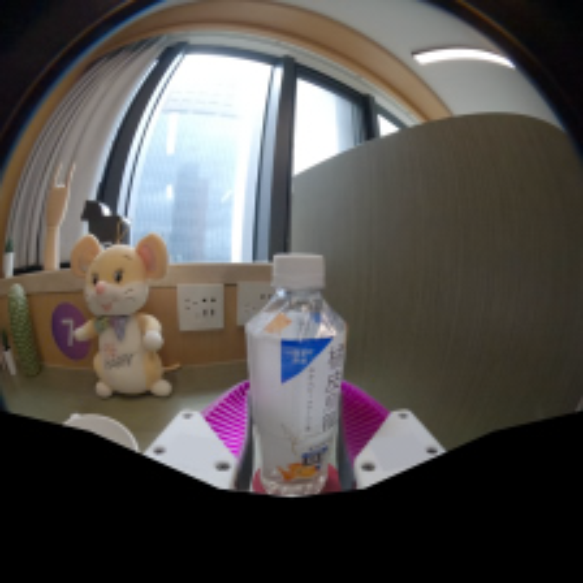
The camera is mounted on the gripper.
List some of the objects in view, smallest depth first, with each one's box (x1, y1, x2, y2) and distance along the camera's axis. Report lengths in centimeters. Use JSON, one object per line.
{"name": "plush mouse toy", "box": [70, 234, 172, 398], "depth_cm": 25.2}
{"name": "white wall socket", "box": [177, 284, 224, 331], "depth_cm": 40.0}
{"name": "white wall socket", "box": [237, 281, 276, 325], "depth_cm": 44.6}

